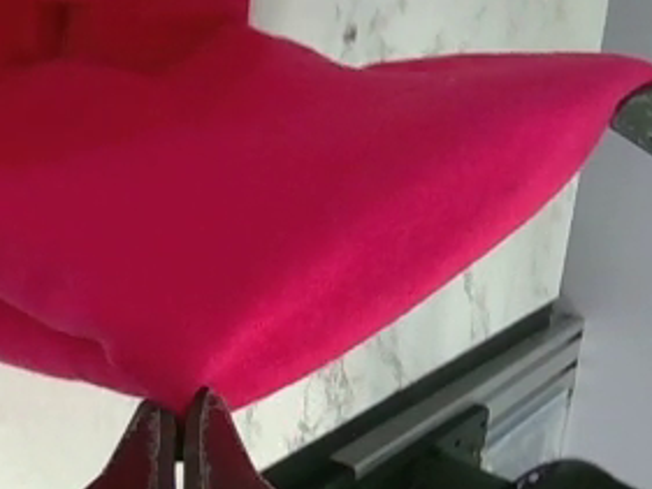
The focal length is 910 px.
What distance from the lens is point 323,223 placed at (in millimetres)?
185

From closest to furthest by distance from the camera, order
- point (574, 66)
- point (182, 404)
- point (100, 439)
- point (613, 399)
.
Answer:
1. point (182, 404)
2. point (574, 66)
3. point (100, 439)
4. point (613, 399)

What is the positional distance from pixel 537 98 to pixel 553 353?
602mm

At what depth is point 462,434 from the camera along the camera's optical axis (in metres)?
0.687

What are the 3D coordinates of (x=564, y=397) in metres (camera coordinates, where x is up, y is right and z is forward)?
(-0.146, 0.223, 0.892)

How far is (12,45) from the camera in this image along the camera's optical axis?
0.297 metres

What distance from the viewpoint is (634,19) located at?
78.6cm

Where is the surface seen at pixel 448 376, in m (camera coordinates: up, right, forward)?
(-0.096, 0.087, 0.674)

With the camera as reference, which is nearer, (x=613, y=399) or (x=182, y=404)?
(x=182, y=404)

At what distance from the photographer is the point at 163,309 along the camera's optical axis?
157mm

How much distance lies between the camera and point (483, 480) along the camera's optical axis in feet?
2.006

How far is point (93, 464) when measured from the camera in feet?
1.243

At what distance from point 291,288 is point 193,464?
0.067 m

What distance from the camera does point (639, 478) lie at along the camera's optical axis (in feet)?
2.916

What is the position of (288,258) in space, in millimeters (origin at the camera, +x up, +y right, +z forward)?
(-3, -7, 175)

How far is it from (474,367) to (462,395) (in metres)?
0.034

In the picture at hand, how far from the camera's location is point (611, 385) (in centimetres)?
88.2

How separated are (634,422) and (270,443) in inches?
19.68

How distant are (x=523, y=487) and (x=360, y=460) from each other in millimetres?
109

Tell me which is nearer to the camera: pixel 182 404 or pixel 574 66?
pixel 182 404

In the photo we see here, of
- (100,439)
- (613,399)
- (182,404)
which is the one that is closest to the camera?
(182,404)

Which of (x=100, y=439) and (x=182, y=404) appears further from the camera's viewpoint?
(x=100, y=439)

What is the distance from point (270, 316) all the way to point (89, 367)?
3.5 centimetres
